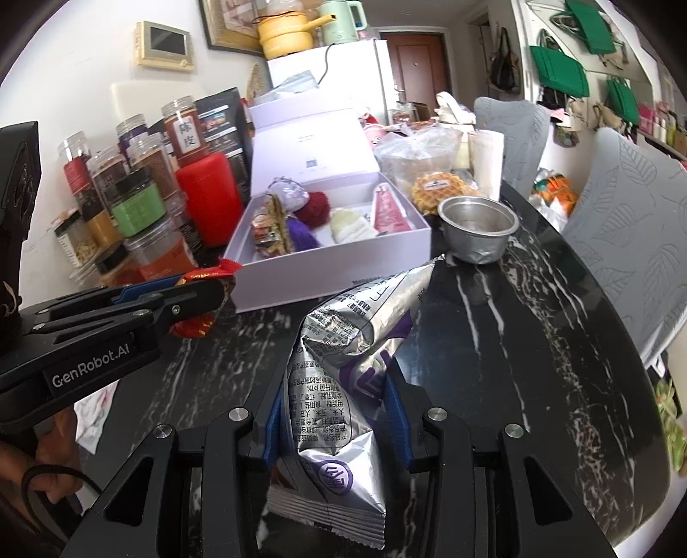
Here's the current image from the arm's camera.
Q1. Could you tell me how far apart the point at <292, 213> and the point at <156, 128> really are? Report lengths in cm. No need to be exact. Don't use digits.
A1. Thirty-six centimetres.

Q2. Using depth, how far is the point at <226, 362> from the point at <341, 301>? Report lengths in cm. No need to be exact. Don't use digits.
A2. Nineteen centimetres.

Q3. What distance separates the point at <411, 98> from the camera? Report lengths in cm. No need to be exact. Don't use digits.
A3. Two hundred ninety-two centimetres.

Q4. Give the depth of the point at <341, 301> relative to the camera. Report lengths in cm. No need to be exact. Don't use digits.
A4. Ten centimetres.

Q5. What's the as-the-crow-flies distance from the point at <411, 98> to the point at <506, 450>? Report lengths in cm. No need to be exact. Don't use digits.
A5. Four hundred fifteen centimetres.

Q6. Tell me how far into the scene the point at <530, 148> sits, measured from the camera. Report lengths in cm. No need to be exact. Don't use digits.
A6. Forty-six centimetres.

